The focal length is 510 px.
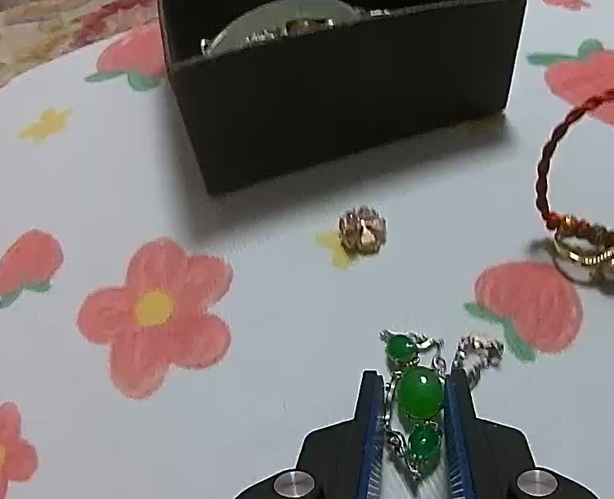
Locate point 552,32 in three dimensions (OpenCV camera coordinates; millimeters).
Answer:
(133, -125, 244)

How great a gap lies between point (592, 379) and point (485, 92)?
12.0 centimetres

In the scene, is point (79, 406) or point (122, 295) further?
point (122, 295)

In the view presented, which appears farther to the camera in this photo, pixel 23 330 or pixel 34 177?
pixel 34 177

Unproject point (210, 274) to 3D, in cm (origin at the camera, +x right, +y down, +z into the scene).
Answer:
(-3.2, 0.8, 16.7)

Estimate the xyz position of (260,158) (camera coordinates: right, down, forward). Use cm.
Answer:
(-1.7, -3.2, 18.0)

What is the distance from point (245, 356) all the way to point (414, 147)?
0.341ft

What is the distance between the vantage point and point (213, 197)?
0.620 feet

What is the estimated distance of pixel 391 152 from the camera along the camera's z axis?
19.2 centimetres

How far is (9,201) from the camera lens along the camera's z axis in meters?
0.208

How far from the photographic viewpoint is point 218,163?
0.576 ft

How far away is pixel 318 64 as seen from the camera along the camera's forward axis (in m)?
0.158

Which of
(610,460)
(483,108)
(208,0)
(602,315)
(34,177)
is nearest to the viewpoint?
(610,460)

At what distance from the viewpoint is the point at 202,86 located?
0.150 meters

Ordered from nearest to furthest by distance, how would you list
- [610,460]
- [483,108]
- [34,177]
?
[610,460], [483,108], [34,177]

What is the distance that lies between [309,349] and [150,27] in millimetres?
246

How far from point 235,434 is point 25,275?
0.362 feet

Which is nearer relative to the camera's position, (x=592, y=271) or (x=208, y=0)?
(x=592, y=271)

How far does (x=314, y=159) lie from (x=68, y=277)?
0.103 m

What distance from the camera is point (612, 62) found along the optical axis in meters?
0.224

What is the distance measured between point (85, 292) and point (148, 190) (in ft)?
0.162

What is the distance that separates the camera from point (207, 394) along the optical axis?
0.141 m

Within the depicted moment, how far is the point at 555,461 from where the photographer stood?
11.4cm
